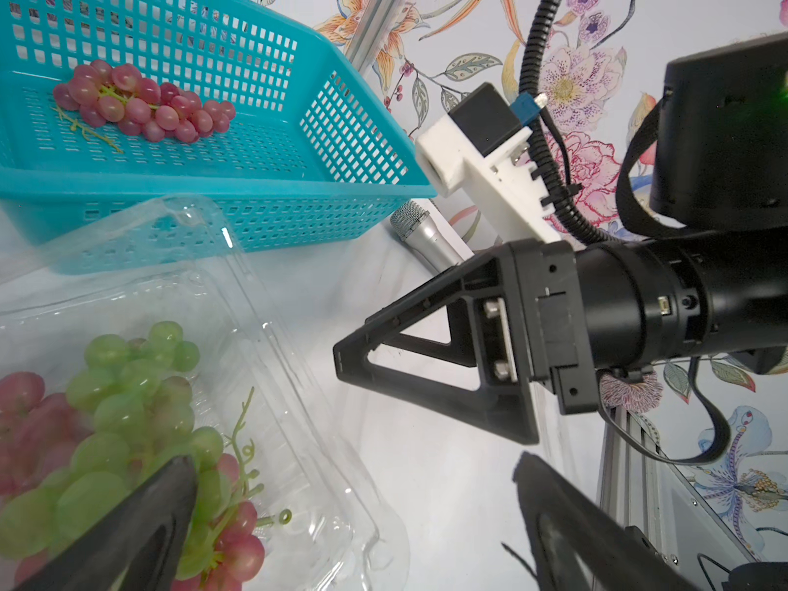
Left of the end effector or right of it, where's the teal basket @ (x=310, y=169)?
Left.
How far does the arm still need to advance before the fingertips are even with the teal basket @ (x=310, y=169)?
374 millimetres.
The gripper must shift which way to line up with the silver microphone @ (x=412, y=222), left or right?
Right.
